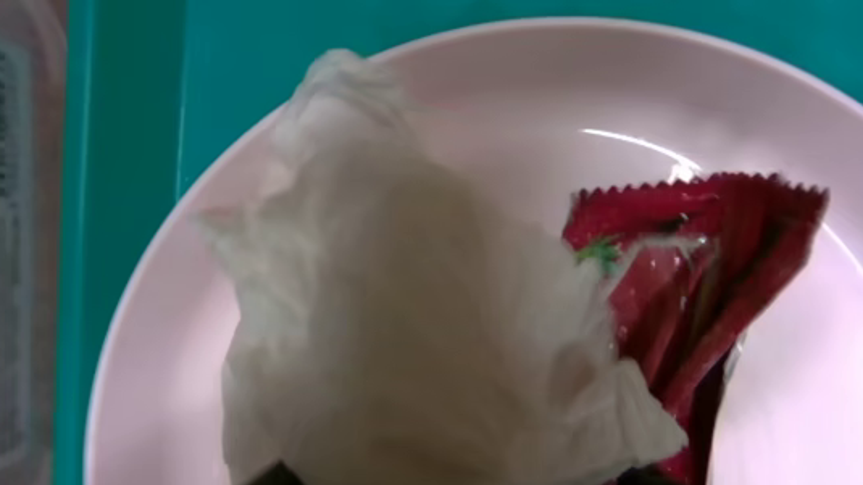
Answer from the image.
Seen through the back of a slide of this image, which side holds the teal tray near (184, 66), right or left?

Right.

Does dragging the pinkish-white plate near (578, 103) leftward take it away from the middle of the image?

No.

